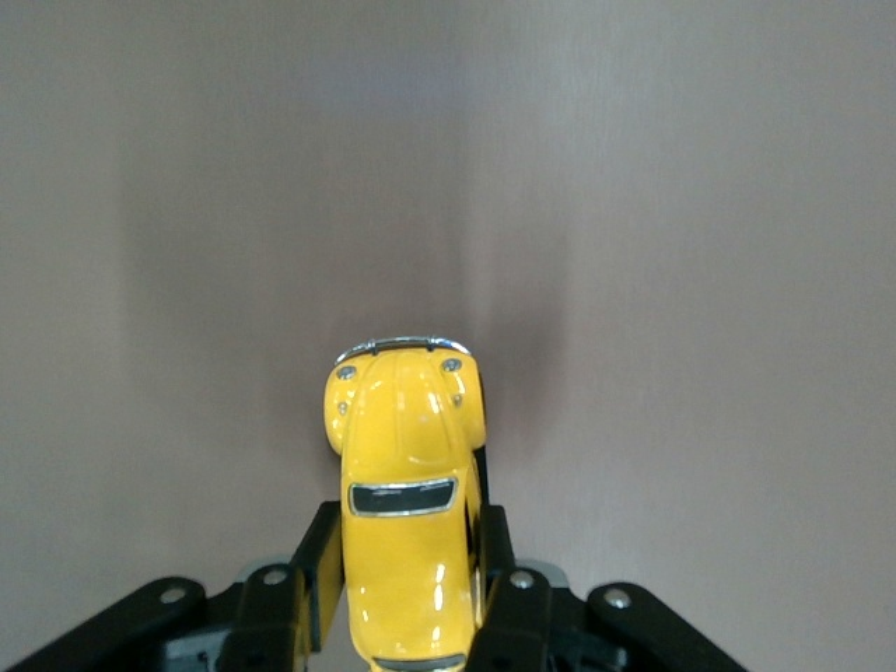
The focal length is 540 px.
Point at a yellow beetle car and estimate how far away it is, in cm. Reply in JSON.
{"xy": [402, 504], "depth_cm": 14.2}
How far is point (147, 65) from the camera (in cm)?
16.5
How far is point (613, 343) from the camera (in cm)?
17.0
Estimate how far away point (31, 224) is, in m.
0.172
